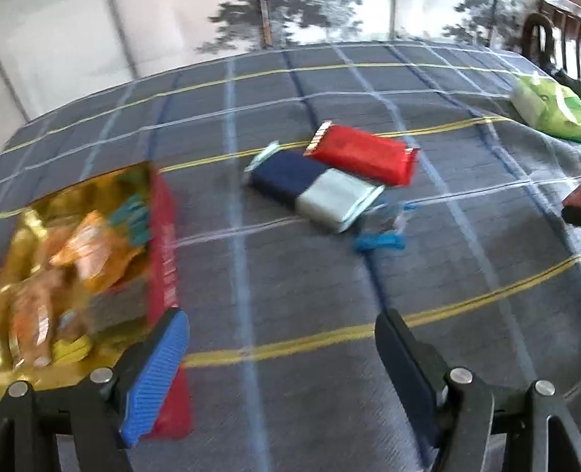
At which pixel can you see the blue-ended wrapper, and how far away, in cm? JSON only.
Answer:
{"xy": [381, 233], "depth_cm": 24.7}

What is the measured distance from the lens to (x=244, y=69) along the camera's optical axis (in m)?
0.493

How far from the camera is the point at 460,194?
28.1 cm

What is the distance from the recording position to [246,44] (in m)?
0.908

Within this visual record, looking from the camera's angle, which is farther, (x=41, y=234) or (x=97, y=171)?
(x=97, y=171)

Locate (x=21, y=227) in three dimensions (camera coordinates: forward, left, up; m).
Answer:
(0.241, 0.283, 0.006)

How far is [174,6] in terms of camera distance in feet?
2.483

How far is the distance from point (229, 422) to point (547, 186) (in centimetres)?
40.2

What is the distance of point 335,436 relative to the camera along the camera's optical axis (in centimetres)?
16.7

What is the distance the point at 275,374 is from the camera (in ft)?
0.646

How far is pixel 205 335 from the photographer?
217 mm

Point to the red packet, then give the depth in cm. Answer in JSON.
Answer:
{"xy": [361, 154], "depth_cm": 30.6}

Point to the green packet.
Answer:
(551, 110)

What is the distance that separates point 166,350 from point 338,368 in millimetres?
140

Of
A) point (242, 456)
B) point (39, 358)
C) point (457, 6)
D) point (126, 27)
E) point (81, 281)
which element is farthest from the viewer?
point (457, 6)

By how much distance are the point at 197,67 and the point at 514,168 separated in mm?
560

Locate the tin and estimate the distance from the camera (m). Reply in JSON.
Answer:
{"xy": [166, 241], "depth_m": 0.238}

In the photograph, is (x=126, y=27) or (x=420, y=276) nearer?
(x=420, y=276)

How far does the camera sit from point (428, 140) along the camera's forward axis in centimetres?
33.5

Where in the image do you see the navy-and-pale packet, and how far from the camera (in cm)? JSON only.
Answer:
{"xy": [312, 195], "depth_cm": 27.0}

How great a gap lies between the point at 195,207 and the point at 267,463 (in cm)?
23.2

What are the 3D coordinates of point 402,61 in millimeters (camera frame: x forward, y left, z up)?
(485, -208, 317)
